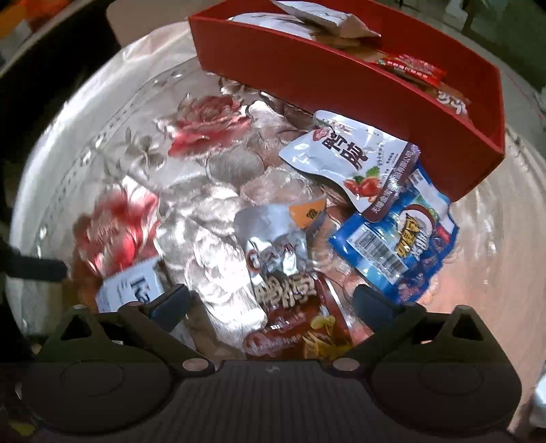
At what distance from the camera does the brown-red packet @ x=294, y=320 appear? [centimeters] Tell me briefly.
Somewhere near 14.0 cm.
At what distance from the camera does the red box @ x=341, y=79 appear? [centimeters] Tell me briefly.
Somewhere near 14.8 cm.
At what distance from the camera does the blue packet @ x=399, y=245 appear? [centimeters] Tell me briefly.
Somewhere near 14.2 cm.
At what distance from the camera does the silver packet @ x=273, y=234 appear? [centimeters] Tell me briefly.
Somewhere near 15.3 cm.
At what distance from the camera does the surface at x=357, y=102 appear? [centimeters] Tell me briefly.
Somewhere near 15.7 cm.
